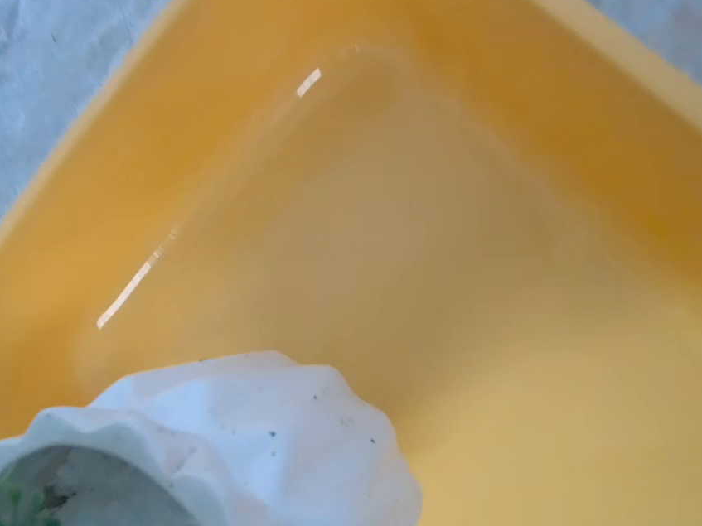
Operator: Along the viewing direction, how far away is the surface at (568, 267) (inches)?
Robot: I'd say 8 in.
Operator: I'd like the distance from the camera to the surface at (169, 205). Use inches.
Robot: I'd say 10 in.
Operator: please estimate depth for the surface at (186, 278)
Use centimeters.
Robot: 26 cm from the camera.
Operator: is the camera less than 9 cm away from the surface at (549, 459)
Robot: no
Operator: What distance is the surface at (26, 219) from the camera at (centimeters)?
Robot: Somewhere near 22 cm.
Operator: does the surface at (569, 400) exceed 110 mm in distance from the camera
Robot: yes
